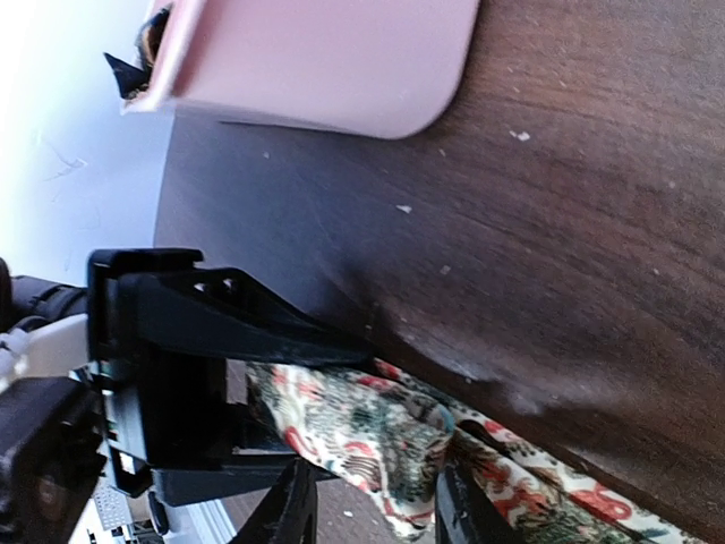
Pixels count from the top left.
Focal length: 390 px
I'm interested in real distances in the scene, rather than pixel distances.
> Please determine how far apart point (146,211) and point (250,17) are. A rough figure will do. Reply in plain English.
About 58 cm.
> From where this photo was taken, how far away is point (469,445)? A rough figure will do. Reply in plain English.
I'd estimate 10 cm.
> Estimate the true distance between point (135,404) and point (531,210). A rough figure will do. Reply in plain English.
My estimate is 14 cm.
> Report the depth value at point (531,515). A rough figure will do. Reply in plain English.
About 8 cm from the camera.
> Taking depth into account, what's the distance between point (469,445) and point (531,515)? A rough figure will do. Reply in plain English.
It comes to 3 cm.
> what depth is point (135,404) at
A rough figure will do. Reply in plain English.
11 cm, roughly.
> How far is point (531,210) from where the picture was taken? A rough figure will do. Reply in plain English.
Approximately 9 cm.
